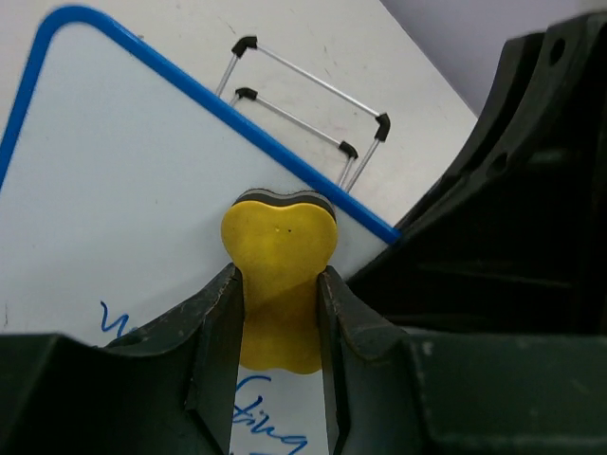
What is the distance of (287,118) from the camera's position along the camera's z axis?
1.425ft

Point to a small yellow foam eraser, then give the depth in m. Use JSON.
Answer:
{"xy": [277, 248], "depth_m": 0.126}

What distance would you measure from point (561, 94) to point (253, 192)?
96 mm

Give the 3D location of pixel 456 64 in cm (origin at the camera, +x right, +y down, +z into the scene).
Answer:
(25.3, -26.2, 58.1)

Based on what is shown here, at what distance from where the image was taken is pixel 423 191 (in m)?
0.45

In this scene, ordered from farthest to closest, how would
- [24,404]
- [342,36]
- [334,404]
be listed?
1. [342,36]
2. [334,404]
3. [24,404]

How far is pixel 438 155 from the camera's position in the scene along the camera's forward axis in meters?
0.49

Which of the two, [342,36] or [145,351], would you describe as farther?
[342,36]

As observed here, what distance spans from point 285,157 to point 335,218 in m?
0.03

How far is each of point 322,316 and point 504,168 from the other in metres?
0.07

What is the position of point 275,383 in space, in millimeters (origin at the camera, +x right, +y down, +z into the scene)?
(-10, 70, 172)

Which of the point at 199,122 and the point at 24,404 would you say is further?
the point at 199,122

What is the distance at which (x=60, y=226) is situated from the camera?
0.521 ft

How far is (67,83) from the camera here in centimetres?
13.7

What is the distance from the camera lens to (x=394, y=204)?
16.95 inches

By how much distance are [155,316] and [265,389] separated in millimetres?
61

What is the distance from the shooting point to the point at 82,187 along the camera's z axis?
0.15 m

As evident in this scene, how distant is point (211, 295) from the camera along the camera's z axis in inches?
4.28
